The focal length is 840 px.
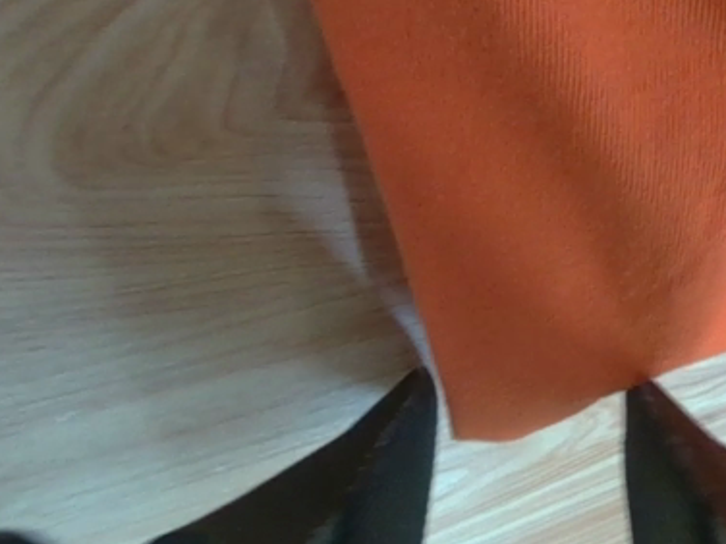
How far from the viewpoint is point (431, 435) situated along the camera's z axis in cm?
13.5

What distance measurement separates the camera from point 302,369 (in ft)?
0.462

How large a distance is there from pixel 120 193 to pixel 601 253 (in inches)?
2.43

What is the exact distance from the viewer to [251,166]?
0.383ft

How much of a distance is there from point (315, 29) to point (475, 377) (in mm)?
57

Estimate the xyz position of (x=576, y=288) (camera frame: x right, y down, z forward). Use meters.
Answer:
(0.029, 0.002, 0.111)

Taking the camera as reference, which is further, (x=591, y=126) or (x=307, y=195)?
(x=307, y=195)

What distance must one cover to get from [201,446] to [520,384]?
0.053 m

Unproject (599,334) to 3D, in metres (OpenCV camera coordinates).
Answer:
(0.034, 0.009, 0.117)

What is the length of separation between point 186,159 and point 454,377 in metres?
0.052

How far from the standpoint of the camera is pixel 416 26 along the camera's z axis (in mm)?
90

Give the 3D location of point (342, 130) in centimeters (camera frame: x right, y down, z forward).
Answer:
(-0.2, -1.9, 11.7)

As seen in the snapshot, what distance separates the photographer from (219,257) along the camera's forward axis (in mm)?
123

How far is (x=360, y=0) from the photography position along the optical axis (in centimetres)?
9.2

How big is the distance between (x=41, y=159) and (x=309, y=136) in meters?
0.032

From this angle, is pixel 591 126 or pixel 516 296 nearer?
pixel 591 126

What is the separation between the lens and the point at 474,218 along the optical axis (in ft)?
0.348

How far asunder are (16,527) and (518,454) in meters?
0.092

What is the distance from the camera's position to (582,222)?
10.3cm

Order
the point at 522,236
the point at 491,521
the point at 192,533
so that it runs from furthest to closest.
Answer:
the point at 491,521
the point at 522,236
the point at 192,533

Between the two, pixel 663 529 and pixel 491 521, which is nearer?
pixel 663 529

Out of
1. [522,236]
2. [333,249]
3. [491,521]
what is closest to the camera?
[522,236]

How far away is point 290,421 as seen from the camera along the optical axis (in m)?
0.147
